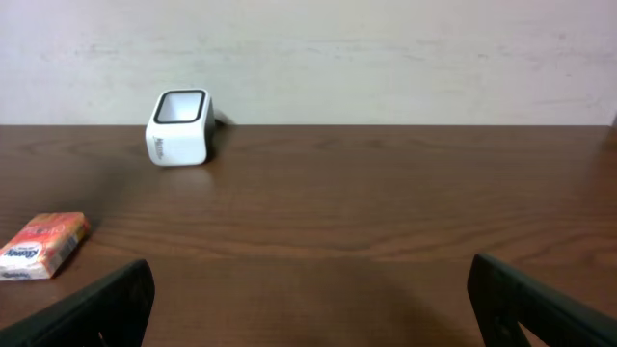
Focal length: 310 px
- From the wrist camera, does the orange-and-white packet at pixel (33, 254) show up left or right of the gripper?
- left
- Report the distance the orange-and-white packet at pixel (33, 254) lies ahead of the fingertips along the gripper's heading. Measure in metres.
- 0.159 metres
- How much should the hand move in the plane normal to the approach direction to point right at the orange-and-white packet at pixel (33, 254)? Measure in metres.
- left: 0.257 metres, down: 0.120 metres
